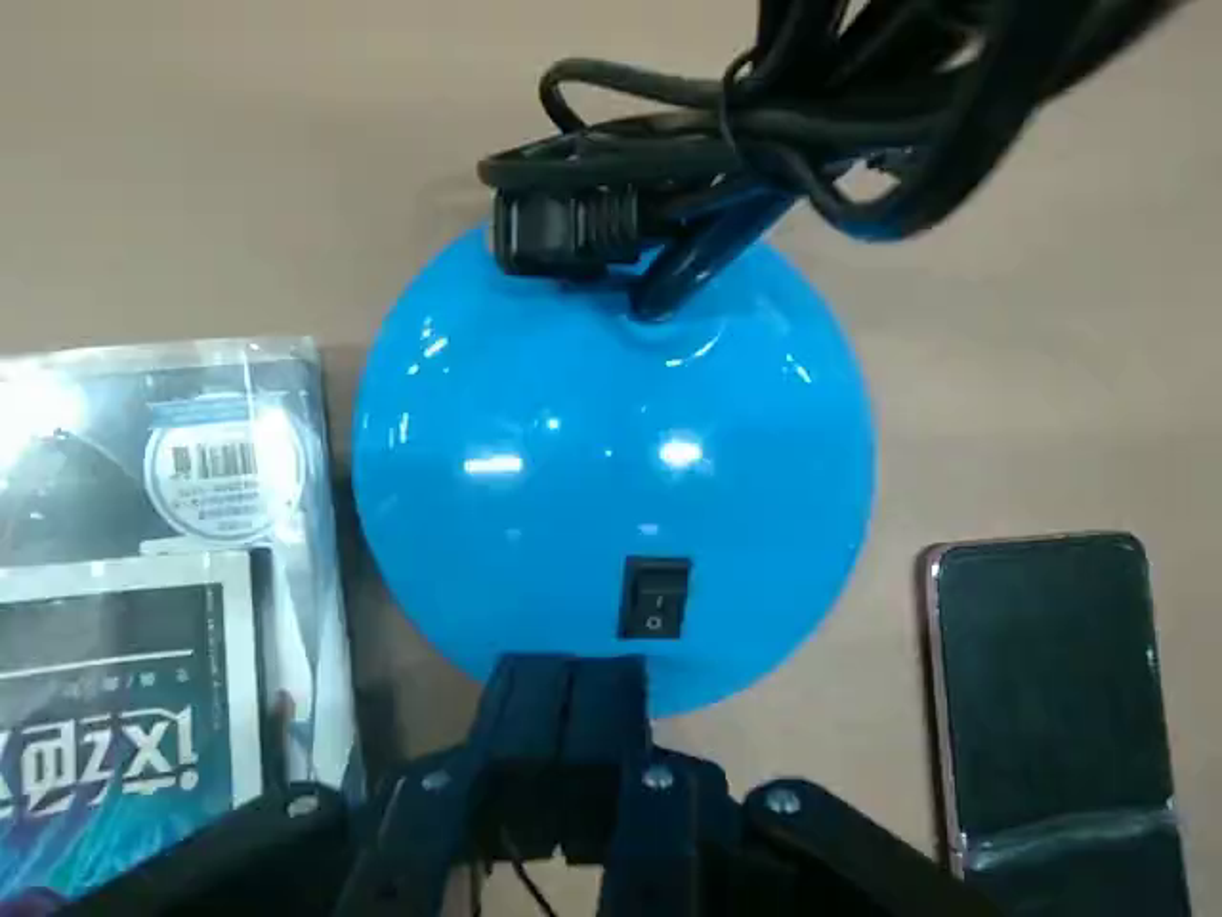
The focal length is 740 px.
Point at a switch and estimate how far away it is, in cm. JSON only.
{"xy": [655, 581], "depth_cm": 16.3}
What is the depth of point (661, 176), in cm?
11.8
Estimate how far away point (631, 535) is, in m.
0.190
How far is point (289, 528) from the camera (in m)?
0.173
